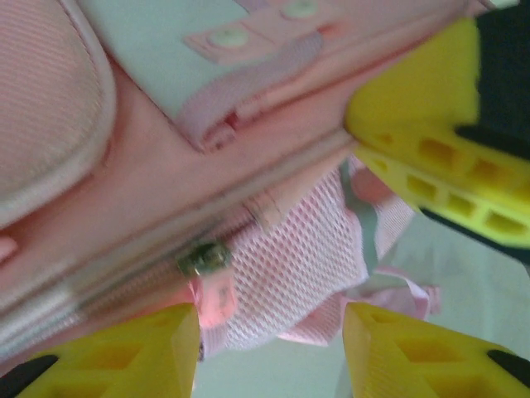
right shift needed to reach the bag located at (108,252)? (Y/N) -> N.
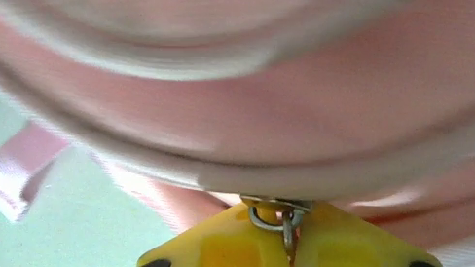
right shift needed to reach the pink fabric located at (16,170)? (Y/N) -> N.
